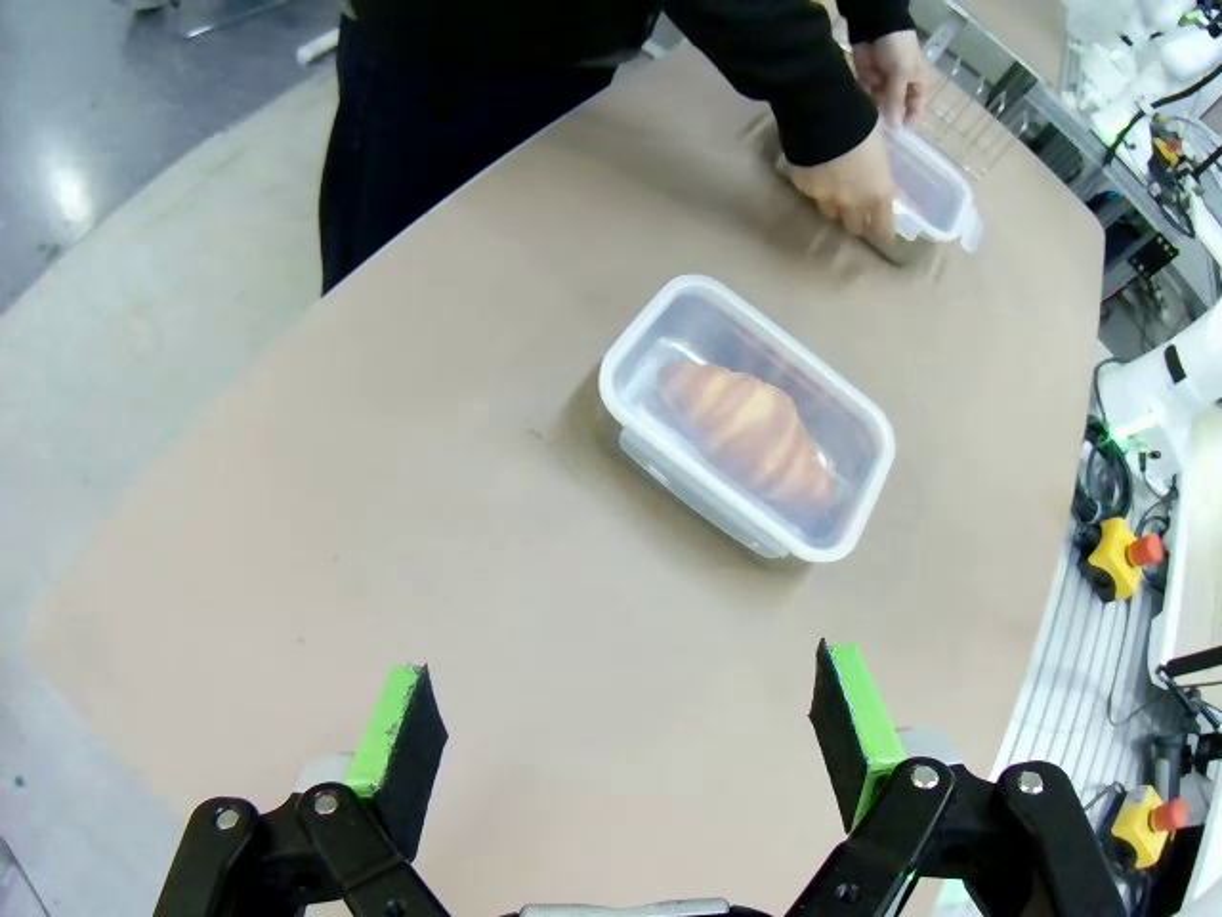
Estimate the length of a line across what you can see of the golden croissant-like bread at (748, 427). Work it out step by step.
Physical size ~ 13.8 cm
Edges: (665, 367), (830, 487)
Size in pixels = sqrt((830 - 665)**2 + (487 - 367)**2) = 204 px
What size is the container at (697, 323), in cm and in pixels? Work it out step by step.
Physical size ~ 19.1 cm
Edges: (625, 332), (866, 520)
Size in pixels = sqrt((866 - 625)**2 + (520 - 332)**2) = 306 px
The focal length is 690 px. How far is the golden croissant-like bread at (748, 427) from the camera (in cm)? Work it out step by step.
Distance from the camera = focal length * physical size / size in pixels = 690 * 13.8 / 204 = 46.7 cm
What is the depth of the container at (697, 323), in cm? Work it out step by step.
Distance from the camera = focal length * physical size / size in pixels = 690 * 19.1 / 306 = 43.1 cm
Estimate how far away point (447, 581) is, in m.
0.389
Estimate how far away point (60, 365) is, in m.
1.166
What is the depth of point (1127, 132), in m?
1.308
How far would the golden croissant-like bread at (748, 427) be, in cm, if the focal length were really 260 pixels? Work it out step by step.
Distance from the camera = focal length * physical size / size in pixels = 260 * 13.8 / 204 = 17.6 cm
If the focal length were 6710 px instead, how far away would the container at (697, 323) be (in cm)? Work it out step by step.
Distance from the camera = focal length * physical size / size in pixels = 6710 * 19.1 / 306 = 418.8 cm
